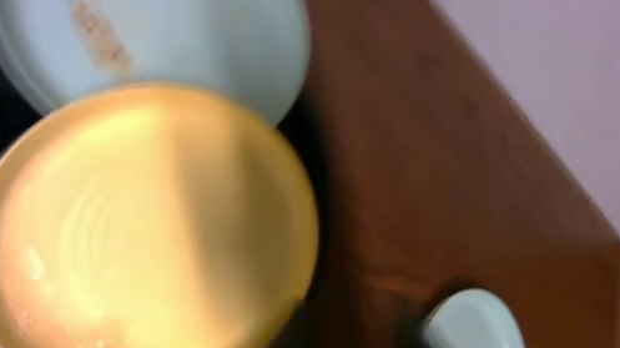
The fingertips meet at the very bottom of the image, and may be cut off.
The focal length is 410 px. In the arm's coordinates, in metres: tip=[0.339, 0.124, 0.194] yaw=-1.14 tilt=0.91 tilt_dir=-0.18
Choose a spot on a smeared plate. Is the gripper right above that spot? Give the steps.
Smeared plate: pixel (139, 16)
Spot straight below the gripper: (157, 306)
Gap right in the image ≈ -0.038 m
Gap up in the image ≈ 0.179 m
Image right, in the arm's axes = (cos(yaw), sin(yaw)) = (cos(-1.14), sin(-1.14)) = (0.418, -0.909)
Image up, in the arm's axes = (-sin(yaw), cos(yaw)) = (0.909, 0.418)
Move = gap right × image right + gap up × image up = -0.038 × (0.418, -0.909) + 0.179 × (0.909, 0.418) = (0.147, 0.109) m
Target = tip + move = (0.339, 0.124) + (0.147, 0.109) = (0.486, 0.233) m
Distance to move = √(0.147² + 0.109²) = 0.183 m
Lined up (within 0.02 m)? 0.183 ≥ 0.02, so no
